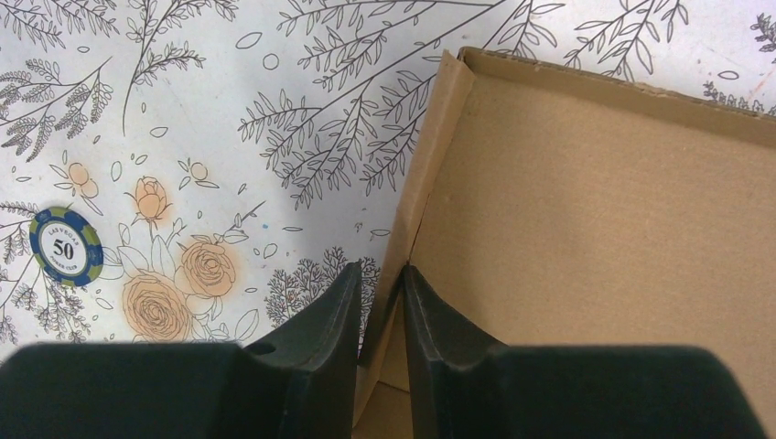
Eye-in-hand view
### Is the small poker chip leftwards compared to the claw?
Yes.

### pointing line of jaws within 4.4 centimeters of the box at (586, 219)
No.

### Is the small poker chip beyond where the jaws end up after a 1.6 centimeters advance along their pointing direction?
Yes.

